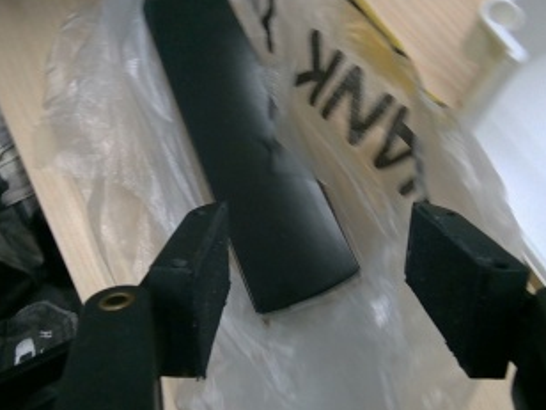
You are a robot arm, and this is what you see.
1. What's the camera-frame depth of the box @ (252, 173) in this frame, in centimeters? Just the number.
19.8
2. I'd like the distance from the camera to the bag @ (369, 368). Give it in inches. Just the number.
7.9
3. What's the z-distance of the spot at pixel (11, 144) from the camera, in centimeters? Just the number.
28.6
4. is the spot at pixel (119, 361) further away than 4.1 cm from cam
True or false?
True
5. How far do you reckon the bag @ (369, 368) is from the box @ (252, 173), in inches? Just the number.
4.7
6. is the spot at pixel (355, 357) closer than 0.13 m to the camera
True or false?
False
